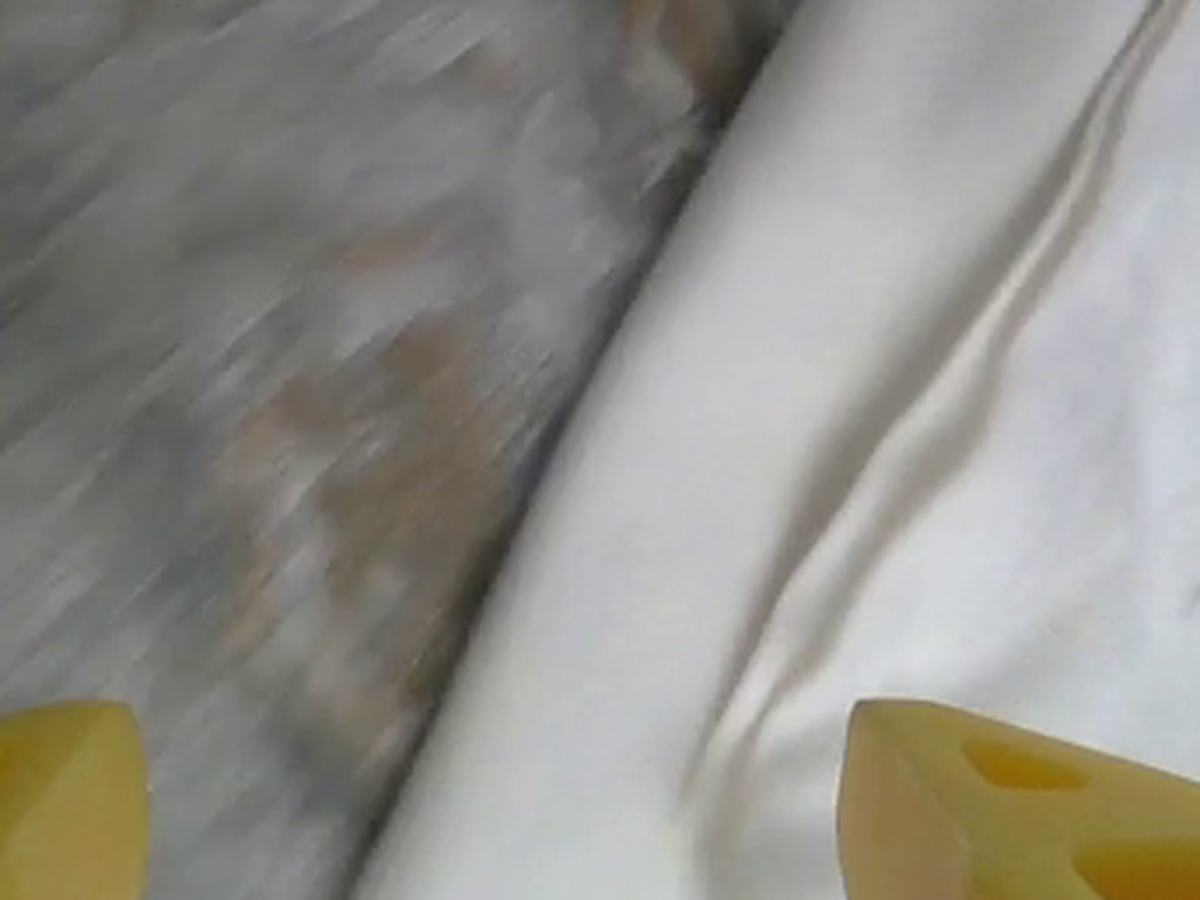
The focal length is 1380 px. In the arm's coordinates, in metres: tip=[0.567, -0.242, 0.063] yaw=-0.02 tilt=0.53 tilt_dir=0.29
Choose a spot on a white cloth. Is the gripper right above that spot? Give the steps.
White cloth: pixel (1089, 372)
Spot straight below the gripper: (299, 555)
Error right in the picture: about 0.100 m
Error up in the picture: about -0.001 m
Picture right, in the arm's axes = (cos(yaw), sin(yaw)) = (cos(-0.02), sin(-0.02)) = (1.000, -0.020)
Picture up, in the arm's axes = (-sin(yaw), cos(yaw)) = (0.020, 1.000)
Move = error right * picture right + error up * picture up = 0.100 * (1.000, -0.020) + (-0.001) * (0.020, 1.000) = (0.100, -0.003) m
Target = tip + move = (0.567, -0.242) + (0.100, -0.003) = (0.667, -0.245) m
Distance to move = sqrt(0.100^2 + (-0.003)^2) = 0.100 m
Lined up (within 0.02 m)? 0.100 >= 0.02, so no
